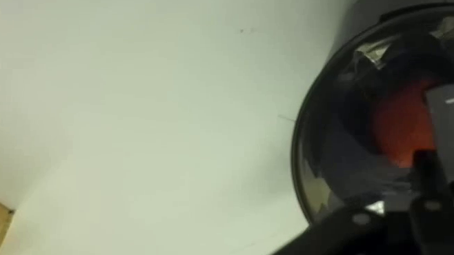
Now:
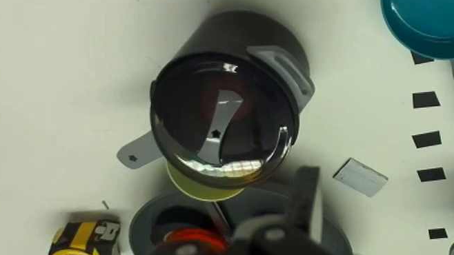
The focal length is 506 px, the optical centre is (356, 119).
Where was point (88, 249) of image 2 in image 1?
out of view
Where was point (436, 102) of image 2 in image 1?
out of view
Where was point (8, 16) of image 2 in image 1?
[84, 122]
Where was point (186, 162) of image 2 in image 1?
hidden
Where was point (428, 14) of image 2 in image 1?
out of view
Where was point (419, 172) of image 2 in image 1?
out of view
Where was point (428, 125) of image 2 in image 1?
out of view
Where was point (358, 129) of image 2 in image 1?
out of view
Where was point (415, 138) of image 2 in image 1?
out of view
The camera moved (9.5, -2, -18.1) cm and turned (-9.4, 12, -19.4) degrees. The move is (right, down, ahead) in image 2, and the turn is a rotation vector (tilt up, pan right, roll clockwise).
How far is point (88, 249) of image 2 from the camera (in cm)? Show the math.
Match in image 1: out of view, so can't triangulate
Estimated depth ≈ 57.3 cm
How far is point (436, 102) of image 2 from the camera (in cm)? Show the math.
Match in image 1: out of view, so can't triangulate
Estimated depth ≈ 49.4 cm
